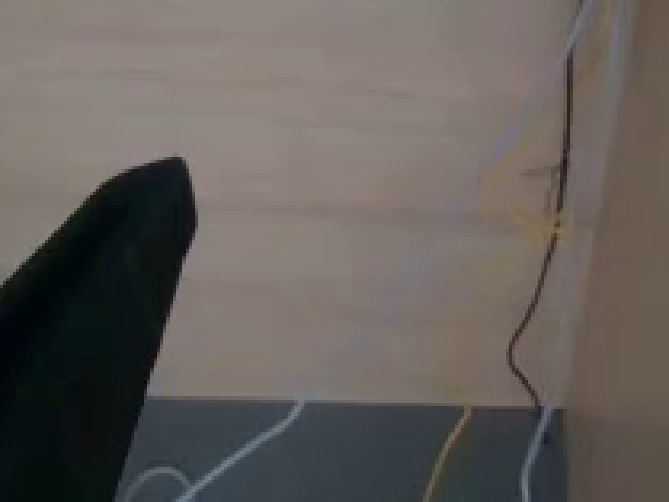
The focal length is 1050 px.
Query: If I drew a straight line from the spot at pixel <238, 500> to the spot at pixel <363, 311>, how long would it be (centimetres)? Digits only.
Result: 25.8
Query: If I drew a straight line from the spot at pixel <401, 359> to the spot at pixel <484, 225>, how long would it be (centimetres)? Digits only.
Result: 24.3
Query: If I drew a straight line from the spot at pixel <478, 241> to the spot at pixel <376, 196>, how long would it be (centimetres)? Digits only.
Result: 12.0
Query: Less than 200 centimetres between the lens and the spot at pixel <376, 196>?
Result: yes
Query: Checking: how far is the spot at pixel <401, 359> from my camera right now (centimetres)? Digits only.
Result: 127.0
